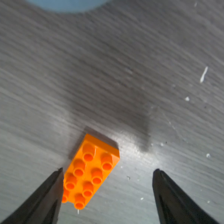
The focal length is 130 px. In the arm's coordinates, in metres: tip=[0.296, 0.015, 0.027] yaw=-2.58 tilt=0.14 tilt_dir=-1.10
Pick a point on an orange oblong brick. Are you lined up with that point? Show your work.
Orange oblong brick: at (90, 171)
Spot straight below the gripper: (105, 174)
Offset right in the picture ~ -0.012 m
Offset up in the picture ~ 0.002 m
Picture right, in the arm's axes = (cos(yaw), sin(yaw)) = (cos(-2.58), sin(-2.58)) = (-0.846, -0.533)
Picture up, in the arm's axes = (-sin(yaw), cos(yaw)) = (0.533, -0.846)
Move = offset right * picture right + offset up * picture up = -0.012 * (-0.846, -0.533) + 0.002 * (0.533, -0.846) = (0.011, 0.005) m
New position = tip + move = (0.296, 0.015) + (0.011, 0.005) = (0.307, 0.020) m
Length of the move = sqrt(0.011**2 + 0.005**2) = 0.012 m
Lined up (within 0.02 m)? 0.012 < 0.02, so yes
